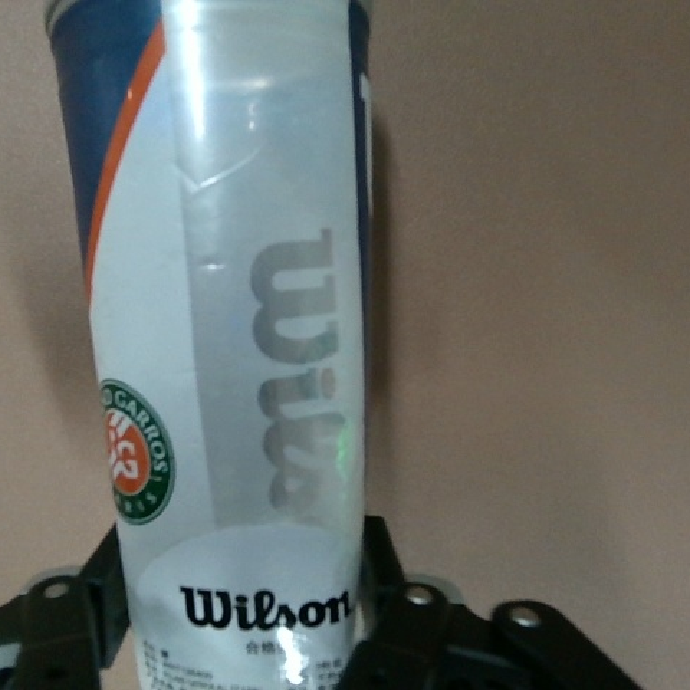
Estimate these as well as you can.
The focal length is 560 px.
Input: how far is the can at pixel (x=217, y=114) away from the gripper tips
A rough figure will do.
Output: Roughly 0.12m.
